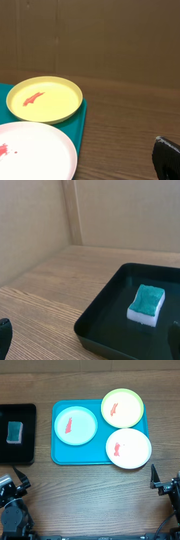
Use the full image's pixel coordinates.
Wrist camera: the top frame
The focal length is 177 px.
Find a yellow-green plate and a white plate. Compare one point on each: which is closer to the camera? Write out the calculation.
Yellow-green plate: pixel (44, 99), depth ≈ 45.6 cm
White plate: pixel (28, 150), depth ≈ 30.5 cm
Compare the depths: 30.5 < 45.6
Closer: white plate
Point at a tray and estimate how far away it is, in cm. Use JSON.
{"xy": [80, 126], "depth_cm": 37.5}
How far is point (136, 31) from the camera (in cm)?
54.8
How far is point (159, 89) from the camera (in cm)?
56.9
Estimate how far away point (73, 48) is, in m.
0.61
